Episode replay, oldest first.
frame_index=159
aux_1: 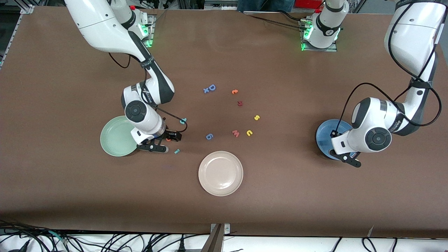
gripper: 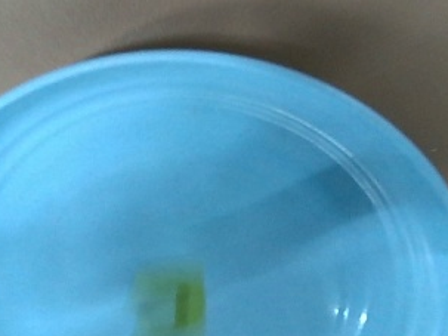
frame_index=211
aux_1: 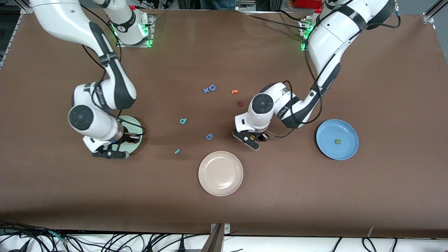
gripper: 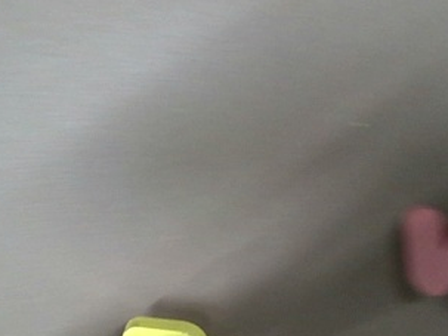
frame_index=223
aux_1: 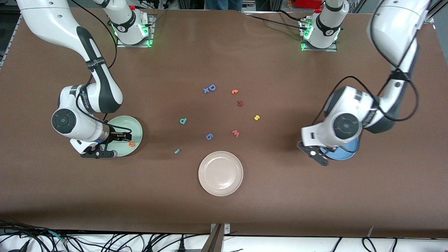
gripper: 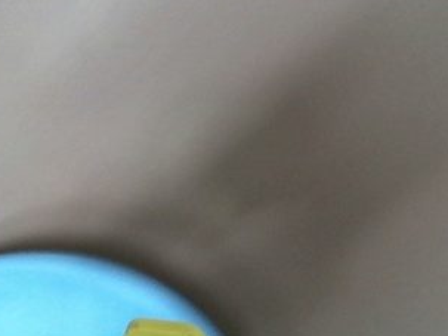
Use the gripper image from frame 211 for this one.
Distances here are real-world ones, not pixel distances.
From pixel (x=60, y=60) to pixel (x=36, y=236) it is 53 millimeters.
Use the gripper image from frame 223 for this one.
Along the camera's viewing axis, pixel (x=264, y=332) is 293 millimeters out.
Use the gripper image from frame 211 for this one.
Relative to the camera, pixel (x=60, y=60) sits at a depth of 164 millimeters.
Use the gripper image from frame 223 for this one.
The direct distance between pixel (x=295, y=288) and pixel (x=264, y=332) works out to 29 millimeters.
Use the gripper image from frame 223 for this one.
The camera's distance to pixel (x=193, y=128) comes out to 259 millimeters.
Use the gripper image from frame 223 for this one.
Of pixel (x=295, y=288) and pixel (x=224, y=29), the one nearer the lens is pixel (x=224, y=29).
